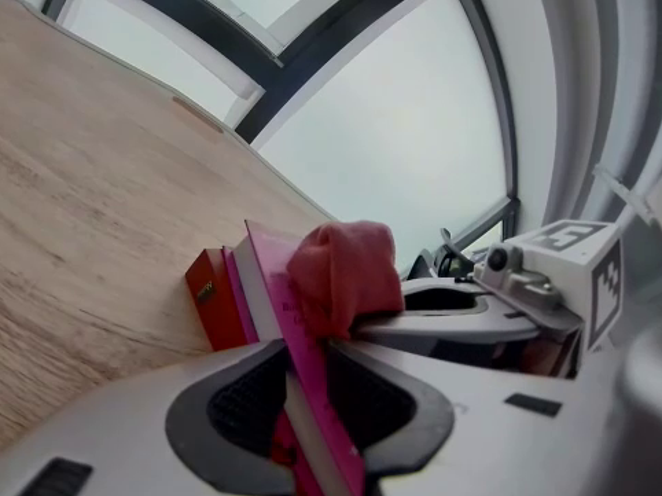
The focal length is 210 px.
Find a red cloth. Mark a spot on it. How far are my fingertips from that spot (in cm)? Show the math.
Where the fingertips would meet: at (319, 334), depth ≈ 11.0 cm
Red cloth: at (342, 272), depth ≈ 10.2 cm
Ahead = object depth - fingertip depth = 10.2 - 11.0 = -0.8 cm
Right of the fingertips ≈ 1.1 cm
Down from the fingertips ≈ -3.6 cm
Straight-line distance = sqrt(ahead^2 + right^2 + down^2) = sqrt((-0.8)^2 + 1.1^2 + (-3.6)^2) = 3.8 cm
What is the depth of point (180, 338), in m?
0.112
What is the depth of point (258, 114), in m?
0.633
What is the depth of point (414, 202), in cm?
115.9
